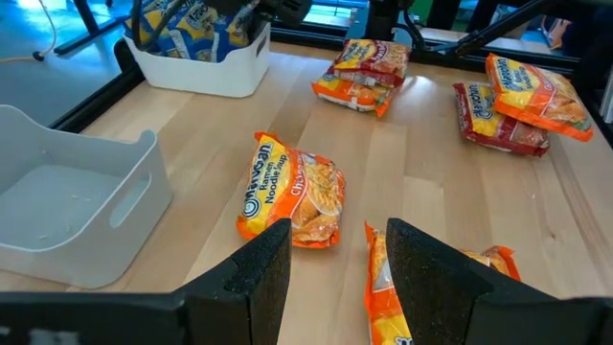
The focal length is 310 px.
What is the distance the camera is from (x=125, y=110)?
1.476 ft

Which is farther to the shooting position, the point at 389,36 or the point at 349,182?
the point at 389,36

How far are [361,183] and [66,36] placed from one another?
313.3 centimetres

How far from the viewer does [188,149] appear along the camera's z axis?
1.306ft

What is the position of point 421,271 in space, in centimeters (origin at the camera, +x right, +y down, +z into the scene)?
(2.9, 2.4, 7.9)

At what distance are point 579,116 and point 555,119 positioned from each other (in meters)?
0.030

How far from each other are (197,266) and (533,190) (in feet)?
1.271

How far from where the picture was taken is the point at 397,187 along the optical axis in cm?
36.5

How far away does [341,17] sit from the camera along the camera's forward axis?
0.665 metres

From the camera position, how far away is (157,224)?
0.318m

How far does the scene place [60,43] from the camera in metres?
2.399

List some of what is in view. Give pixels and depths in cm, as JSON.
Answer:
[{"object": "white tub", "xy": [196, 58], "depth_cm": 44.7}]

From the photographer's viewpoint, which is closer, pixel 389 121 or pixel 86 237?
pixel 86 237

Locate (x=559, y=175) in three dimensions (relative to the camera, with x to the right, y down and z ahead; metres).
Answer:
(0.316, 0.001, 0.387)

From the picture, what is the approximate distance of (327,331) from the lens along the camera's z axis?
0.253 metres

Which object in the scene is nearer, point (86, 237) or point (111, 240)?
point (86, 237)

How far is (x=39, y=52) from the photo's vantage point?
90.35 inches
